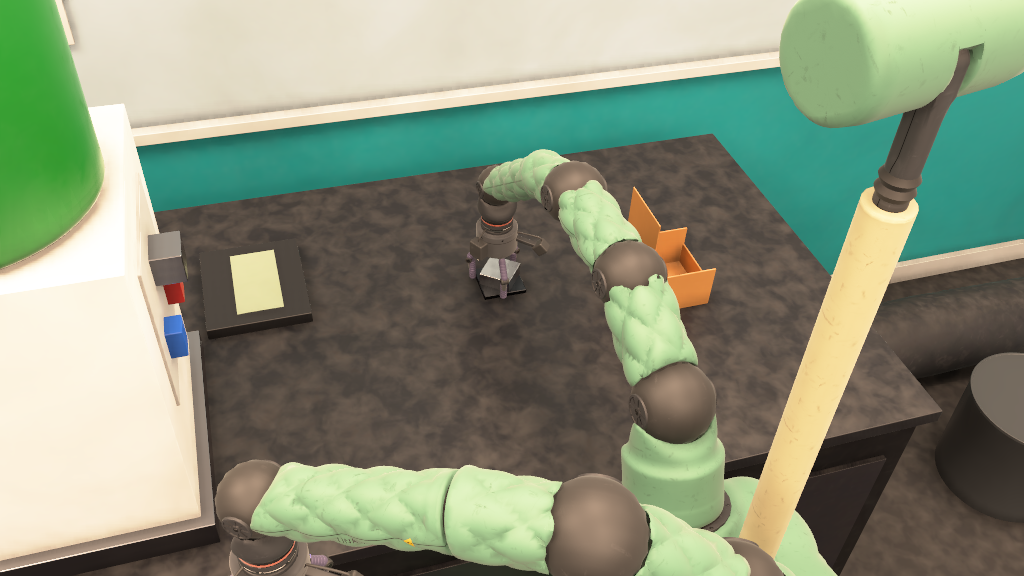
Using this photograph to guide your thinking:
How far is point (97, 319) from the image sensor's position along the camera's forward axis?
1.144m

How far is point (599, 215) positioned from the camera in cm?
136.2

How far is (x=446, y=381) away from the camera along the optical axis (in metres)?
1.743

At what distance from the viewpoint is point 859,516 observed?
6.474 ft

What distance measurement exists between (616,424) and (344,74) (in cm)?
109.8

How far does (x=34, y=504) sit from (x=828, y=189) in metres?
2.429

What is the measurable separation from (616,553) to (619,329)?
1.779 feet

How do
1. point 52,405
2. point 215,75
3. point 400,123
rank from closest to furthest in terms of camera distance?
point 52,405 < point 215,75 < point 400,123

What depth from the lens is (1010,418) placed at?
247.8 cm

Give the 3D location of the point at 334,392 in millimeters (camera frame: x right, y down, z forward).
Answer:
(-325, 192, 1712)

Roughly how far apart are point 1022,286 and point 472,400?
2.141 meters

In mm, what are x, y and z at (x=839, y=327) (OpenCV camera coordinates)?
(331, 40, 943)

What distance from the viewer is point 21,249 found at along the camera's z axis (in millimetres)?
1101

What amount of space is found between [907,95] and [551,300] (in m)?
1.218

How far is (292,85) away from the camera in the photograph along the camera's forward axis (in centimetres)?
220.1

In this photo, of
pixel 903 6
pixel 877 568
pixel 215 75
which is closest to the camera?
pixel 903 6

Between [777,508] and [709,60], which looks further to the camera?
[709,60]

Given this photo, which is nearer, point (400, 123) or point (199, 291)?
point (199, 291)

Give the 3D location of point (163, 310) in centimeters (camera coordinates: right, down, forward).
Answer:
(-51.8, 3.3, 138.7)

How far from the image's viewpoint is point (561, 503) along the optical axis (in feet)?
2.626

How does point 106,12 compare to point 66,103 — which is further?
point 106,12

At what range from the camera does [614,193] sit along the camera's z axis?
220.5 cm

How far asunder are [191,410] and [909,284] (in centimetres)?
266.6
